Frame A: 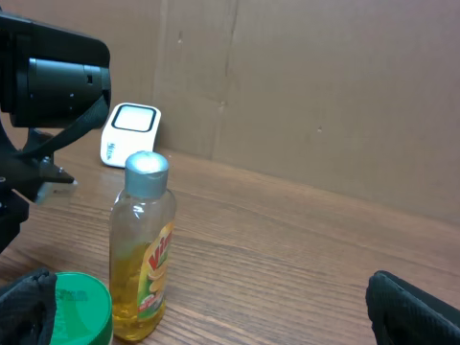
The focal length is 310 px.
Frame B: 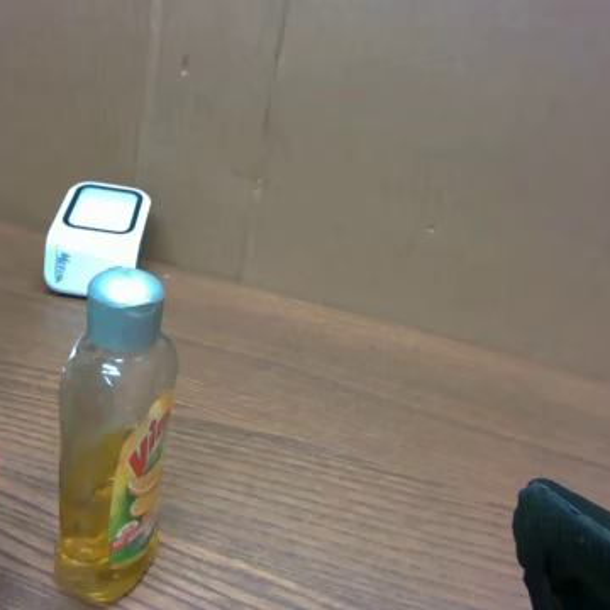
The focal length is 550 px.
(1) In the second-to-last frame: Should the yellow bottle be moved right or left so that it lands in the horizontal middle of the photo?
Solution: right
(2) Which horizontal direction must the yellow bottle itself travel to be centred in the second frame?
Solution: right
